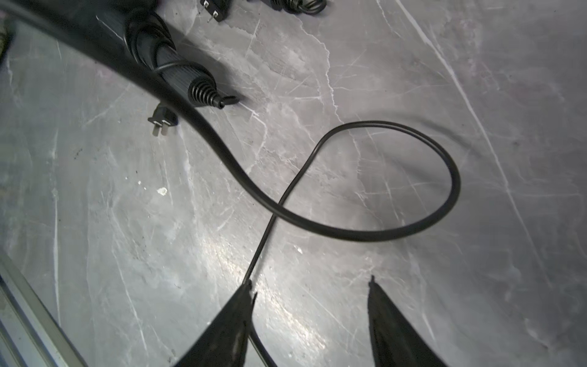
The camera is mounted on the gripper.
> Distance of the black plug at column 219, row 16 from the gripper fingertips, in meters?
0.311
